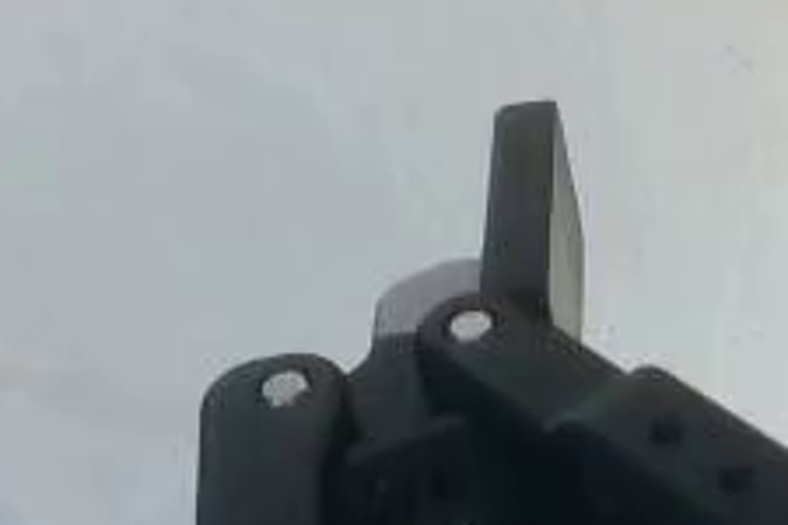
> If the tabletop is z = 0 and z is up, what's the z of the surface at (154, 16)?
0.0 cm
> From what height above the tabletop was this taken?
51.6 cm
